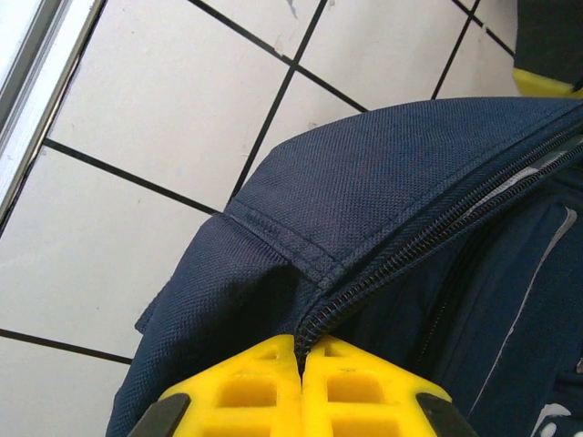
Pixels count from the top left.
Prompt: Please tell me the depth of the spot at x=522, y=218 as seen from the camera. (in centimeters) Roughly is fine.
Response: 16 centimeters

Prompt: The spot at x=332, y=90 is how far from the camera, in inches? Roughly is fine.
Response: 9 inches

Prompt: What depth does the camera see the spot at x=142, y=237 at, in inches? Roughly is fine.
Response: 8 inches

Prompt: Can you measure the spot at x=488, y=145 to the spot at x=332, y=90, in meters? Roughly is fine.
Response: 0.15 meters

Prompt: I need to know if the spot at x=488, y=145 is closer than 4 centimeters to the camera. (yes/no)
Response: no

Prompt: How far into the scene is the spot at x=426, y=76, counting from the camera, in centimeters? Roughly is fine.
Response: 25 centimeters

